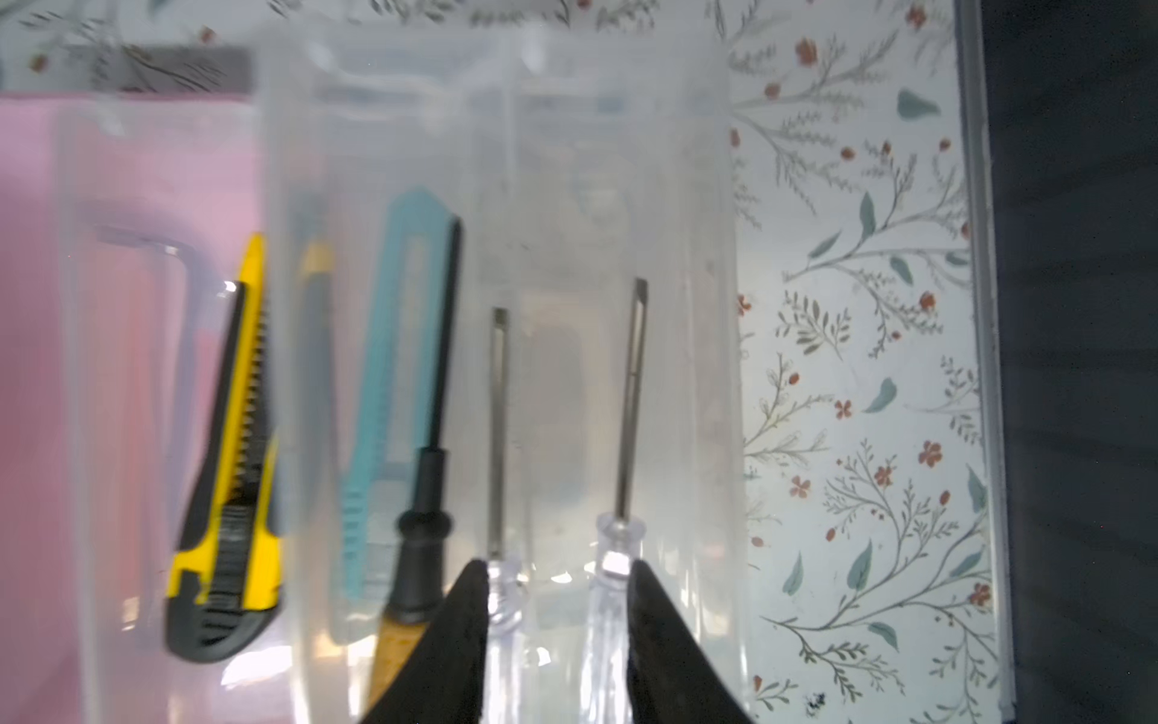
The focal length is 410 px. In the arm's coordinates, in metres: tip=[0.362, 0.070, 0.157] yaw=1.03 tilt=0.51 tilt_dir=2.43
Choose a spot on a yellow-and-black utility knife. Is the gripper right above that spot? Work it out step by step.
Yellow-and-black utility knife: at (227, 562)
Going straight down, the gripper lands at: (532, 454)
Gap right in the image ≈ -0.108 m
Gap up in the image ≈ -0.013 m
Image right, in the arm's axes = (cos(yaw), sin(yaw)) = (cos(1.03), sin(1.03)) = (0.515, 0.857)
Image up, in the arm's axes = (-sin(yaw), cos(yaw)) = (-0.857, 0.515)
Move = gap right * image right + gap up * image up = -0.108 * (0.515, 0.857) + (-0.013) * (-0.857, 0.515) = (-0.044, -0.099) m
Target = tip + move = (0.362, 0.070) + (-0.044, -0.099) = (0.318, -0.029) m
Length of the move = sqrt((-0.044)^2 + (-0.099)^2) = 0.108 m
Lined up (within 0.02 m)? 0.108 >= 0.02, so no
